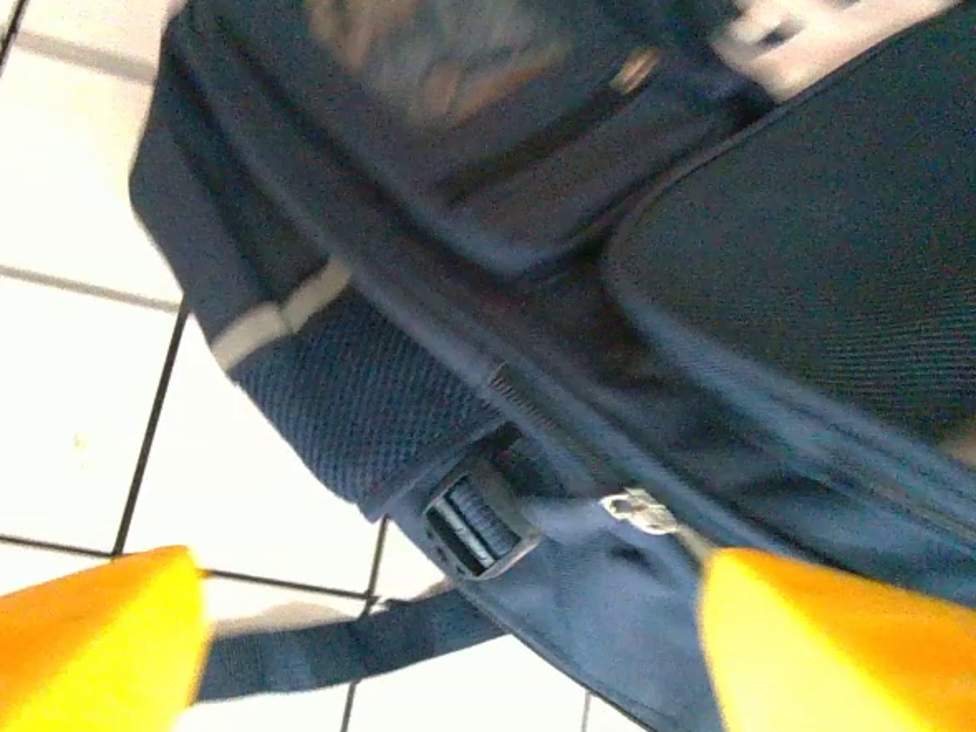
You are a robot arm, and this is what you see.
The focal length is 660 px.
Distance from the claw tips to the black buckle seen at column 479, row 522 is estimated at 11.3 cm.
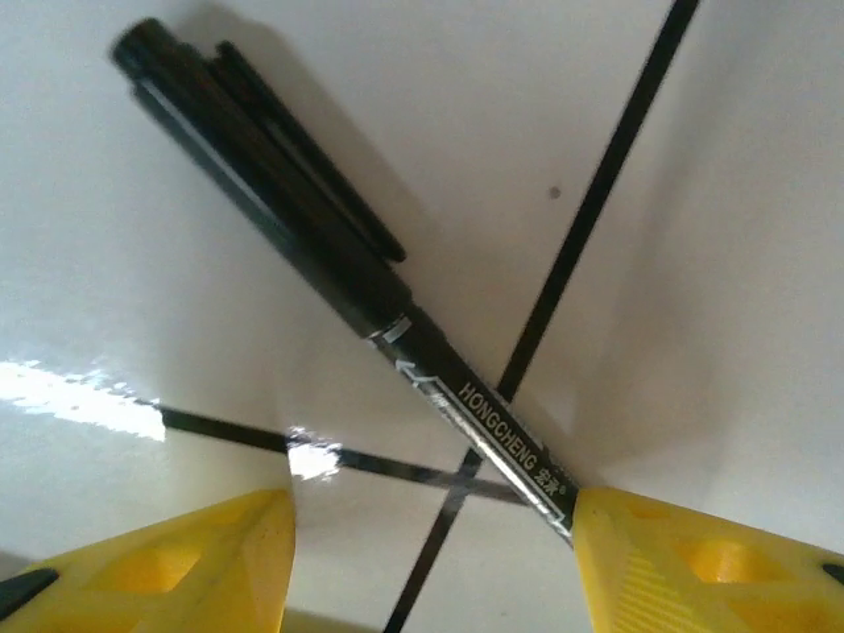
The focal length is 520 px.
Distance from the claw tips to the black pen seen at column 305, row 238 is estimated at 5.4 cm.
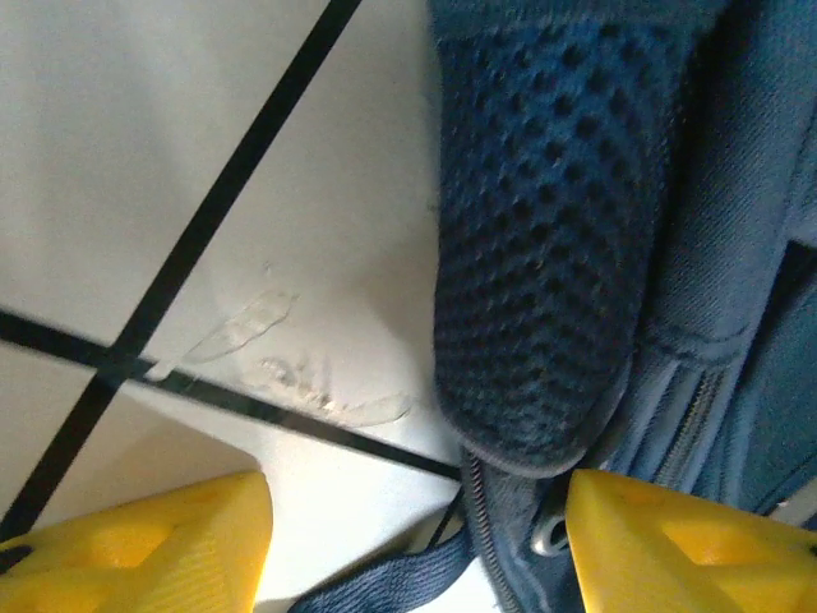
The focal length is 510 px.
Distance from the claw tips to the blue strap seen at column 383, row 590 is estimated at 4.5 cm.
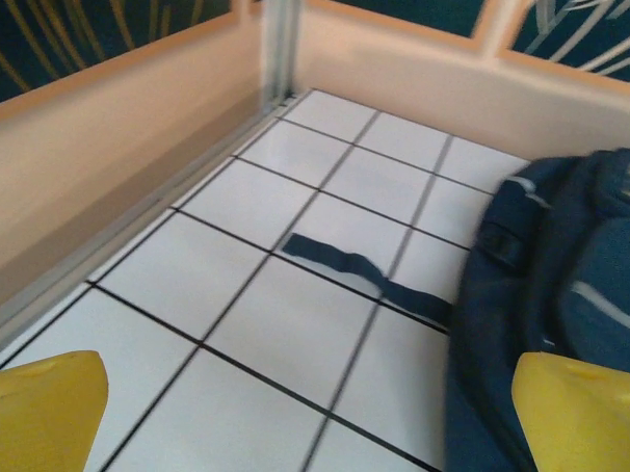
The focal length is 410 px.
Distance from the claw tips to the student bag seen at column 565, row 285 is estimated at 20.9 cm.
